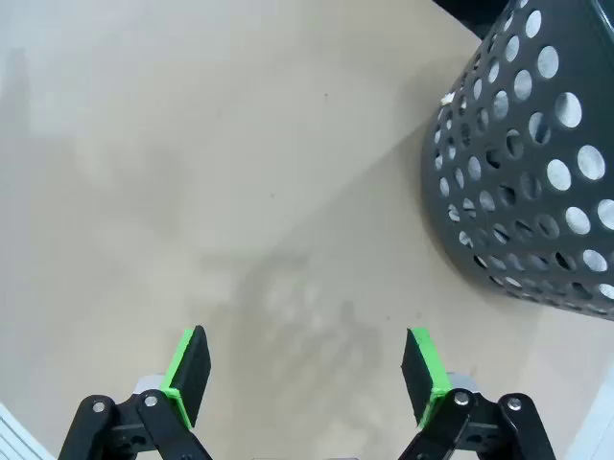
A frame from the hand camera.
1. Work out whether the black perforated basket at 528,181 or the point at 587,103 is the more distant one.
the black perforated basket at 528,181
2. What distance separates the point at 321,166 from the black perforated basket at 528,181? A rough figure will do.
about 15 cm
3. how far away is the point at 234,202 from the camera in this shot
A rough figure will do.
about 24 cm
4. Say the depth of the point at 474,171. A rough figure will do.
about 18 cm
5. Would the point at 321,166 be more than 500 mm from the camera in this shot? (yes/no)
no
